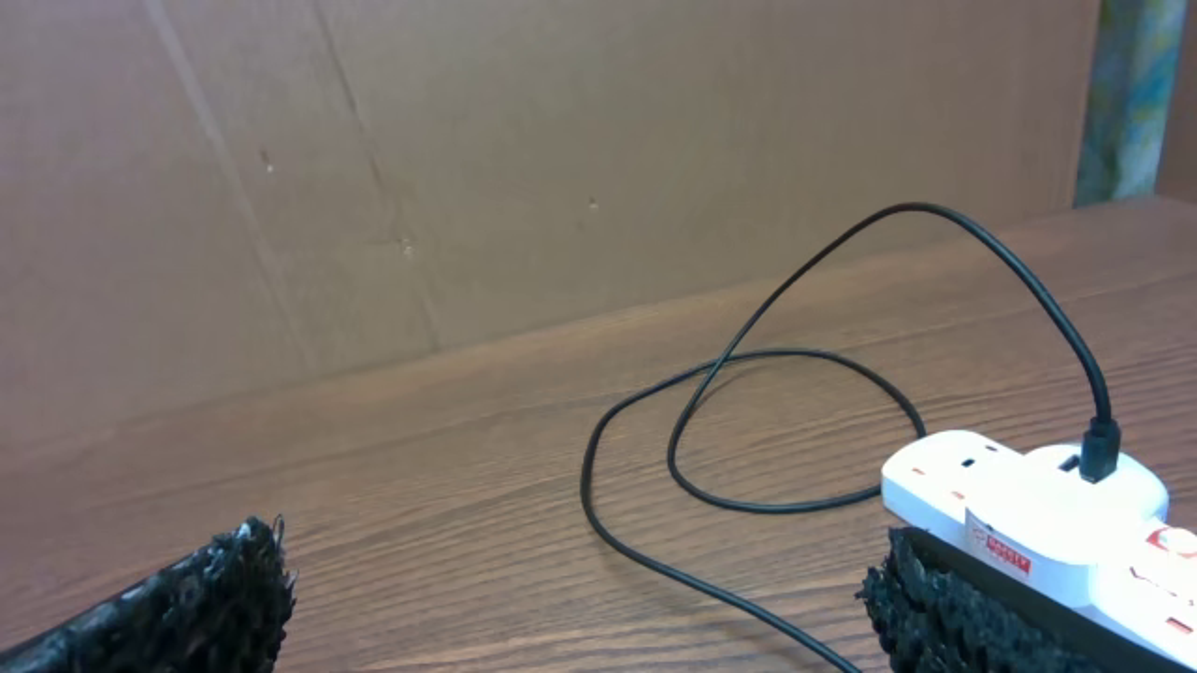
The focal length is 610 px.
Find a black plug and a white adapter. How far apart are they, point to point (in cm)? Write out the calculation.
Black plug: pixel (1104, 438), depth ≈ 23.4 cm
White adapter: pixel (1070, 533), depth ≈ 22.6 cm
Gap in the image plane ≈ 4.0 cm
Depth gap = 23.4 - 22.6 = 0.8 cm
Total distance = √(gap in the image plane² + depth gap²) = √(4.0² + 0.8²) = 4.1 cm
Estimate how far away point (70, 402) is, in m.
0.674
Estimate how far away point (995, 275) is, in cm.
52.7
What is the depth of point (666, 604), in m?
0.306
